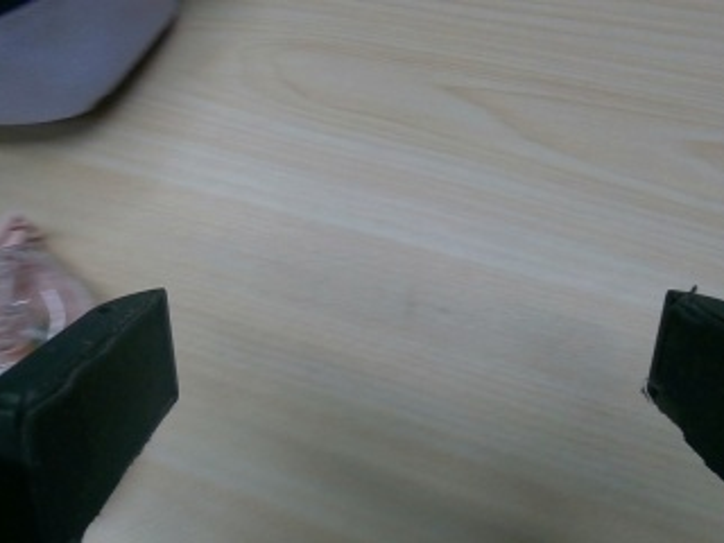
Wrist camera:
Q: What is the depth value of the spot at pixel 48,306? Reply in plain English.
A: The depth is 15.1 cm.
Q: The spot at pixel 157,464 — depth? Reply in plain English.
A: About 12.7 cm from the camera.
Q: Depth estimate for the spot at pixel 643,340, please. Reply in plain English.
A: 13.3 cm.
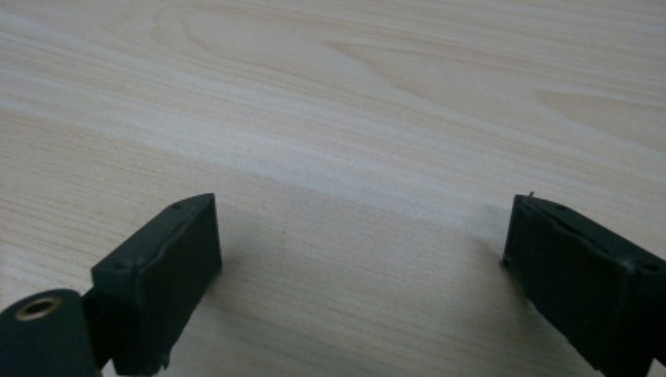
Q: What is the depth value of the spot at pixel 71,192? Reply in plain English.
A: The depth is 11.2 cm.
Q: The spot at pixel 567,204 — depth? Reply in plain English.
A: About 10.8 cm from the camera.
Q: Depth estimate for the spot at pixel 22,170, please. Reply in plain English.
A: 11.6 cm.
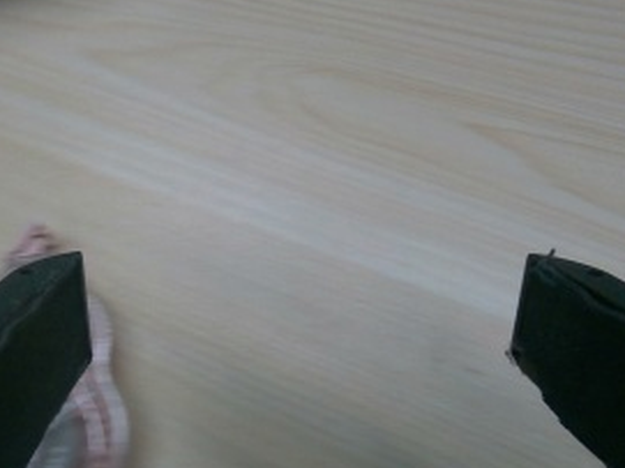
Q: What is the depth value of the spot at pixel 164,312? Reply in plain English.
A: The depth is 14.5 cm.
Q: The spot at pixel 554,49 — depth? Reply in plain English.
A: About 20.7 cm from the camera.
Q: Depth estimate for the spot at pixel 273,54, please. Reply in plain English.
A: 20.6 cm.
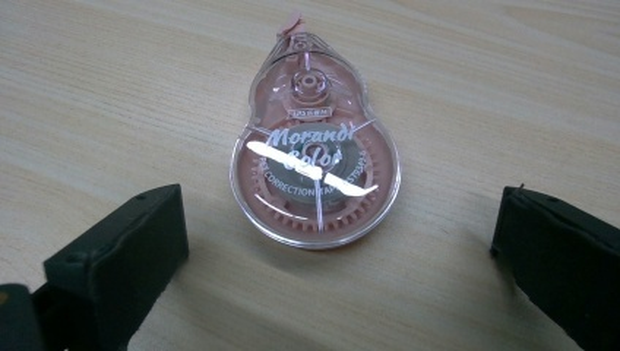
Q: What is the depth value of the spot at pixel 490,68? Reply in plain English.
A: The depth is 13.0 cm.
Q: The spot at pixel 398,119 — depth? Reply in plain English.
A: About 11.9 cm from the camera.
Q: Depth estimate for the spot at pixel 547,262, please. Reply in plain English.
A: 6.9 cm.
